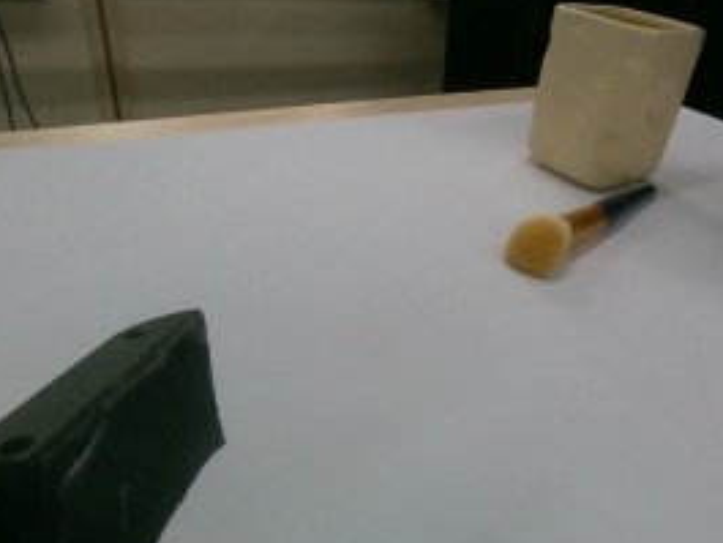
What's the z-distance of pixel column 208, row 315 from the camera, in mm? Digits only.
255
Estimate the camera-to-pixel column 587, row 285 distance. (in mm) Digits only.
294
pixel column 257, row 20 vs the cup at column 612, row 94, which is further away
pixel column 257, row 20
